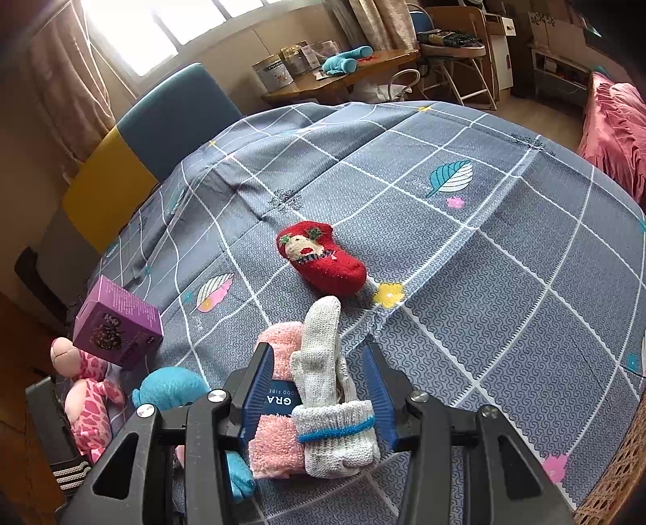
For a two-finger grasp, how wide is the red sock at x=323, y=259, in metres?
around 0.045 metres
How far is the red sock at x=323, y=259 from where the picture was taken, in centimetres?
around 21.3 centimetres
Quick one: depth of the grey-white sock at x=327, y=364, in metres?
around 0.143 metres
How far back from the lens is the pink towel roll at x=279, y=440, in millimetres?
around 135 millimetres
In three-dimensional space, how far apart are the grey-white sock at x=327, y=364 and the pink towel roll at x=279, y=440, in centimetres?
around 6.2 centimetres
